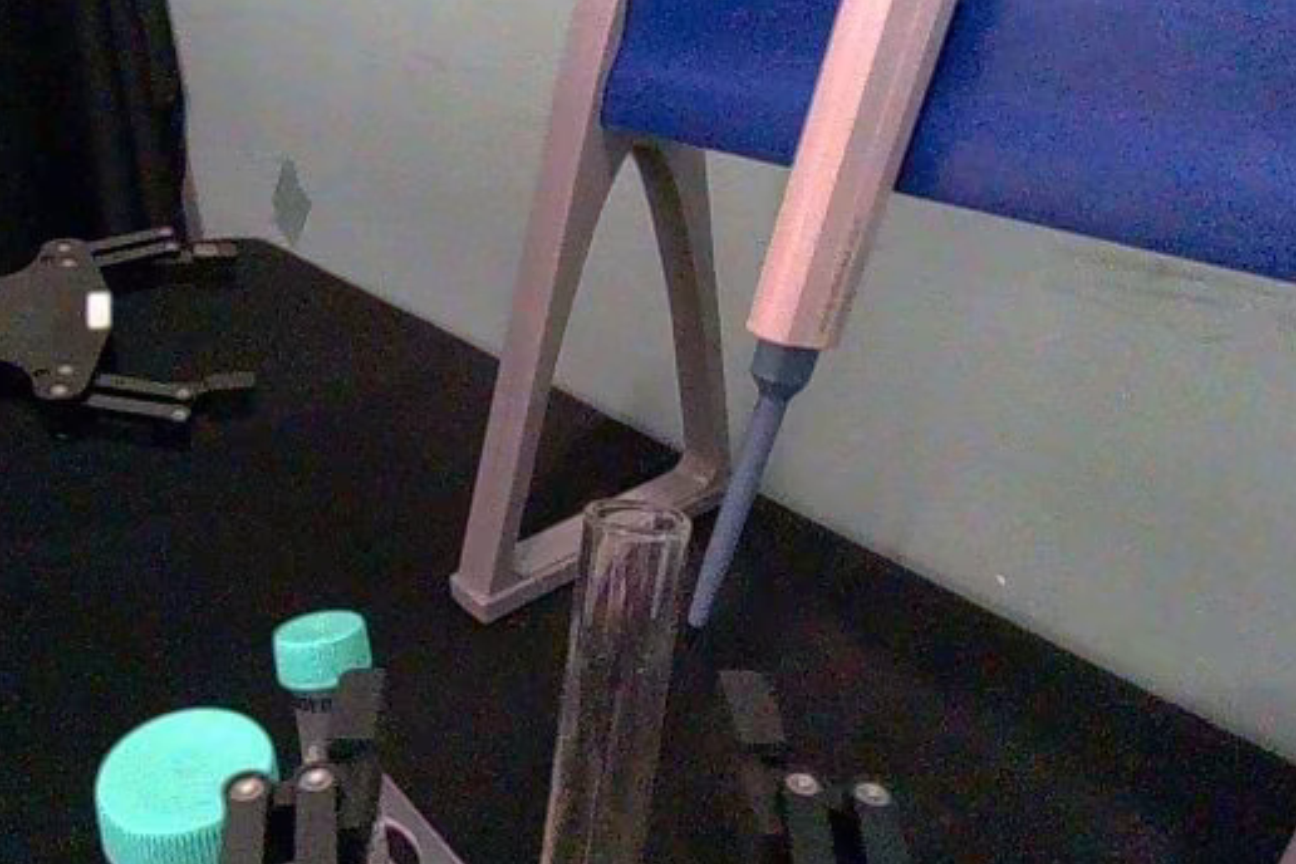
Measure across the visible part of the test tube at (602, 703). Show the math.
Real size ≈ 1.6 cm
Edges: (564, 699), (662, 711)
Size in the image = √((662 − 564)² + (711 − 699)²) = 99 px
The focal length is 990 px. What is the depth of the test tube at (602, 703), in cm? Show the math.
Distance = focal length × real size ÷ size in the image = 990 × 1.6 ÷ 99 = 16.0 cm
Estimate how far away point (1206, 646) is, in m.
0.365
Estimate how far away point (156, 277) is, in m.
0.420
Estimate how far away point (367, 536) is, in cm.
47.7
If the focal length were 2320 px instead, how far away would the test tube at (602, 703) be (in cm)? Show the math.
Distance = focal length × real size ÷ size in the image = 2320 × 1.6 ÷ 99 = 37.5 cm
